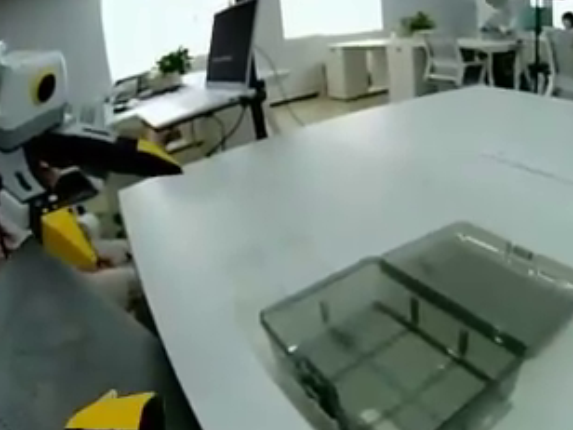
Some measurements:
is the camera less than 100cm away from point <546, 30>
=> nope
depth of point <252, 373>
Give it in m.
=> 0.304m
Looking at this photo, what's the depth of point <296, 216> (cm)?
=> 53.6cm
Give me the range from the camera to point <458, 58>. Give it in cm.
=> 314.5cm
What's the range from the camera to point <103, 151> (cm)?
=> 31.6cm
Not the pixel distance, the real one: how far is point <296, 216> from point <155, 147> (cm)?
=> 23.9cm
